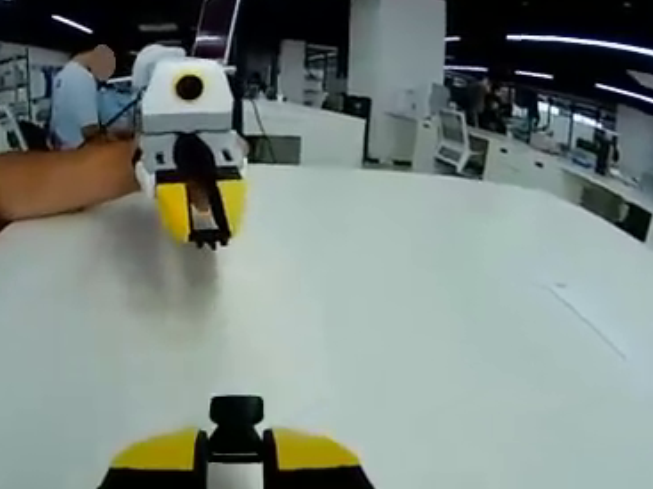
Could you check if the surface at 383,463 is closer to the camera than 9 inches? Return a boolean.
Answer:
True
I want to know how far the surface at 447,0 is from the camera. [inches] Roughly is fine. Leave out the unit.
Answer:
171
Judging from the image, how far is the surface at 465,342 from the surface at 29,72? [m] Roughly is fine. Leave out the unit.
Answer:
6.44
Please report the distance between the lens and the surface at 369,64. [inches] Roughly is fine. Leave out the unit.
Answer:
180
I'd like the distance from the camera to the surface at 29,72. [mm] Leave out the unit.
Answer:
3965
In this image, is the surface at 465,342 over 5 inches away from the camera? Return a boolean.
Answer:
True
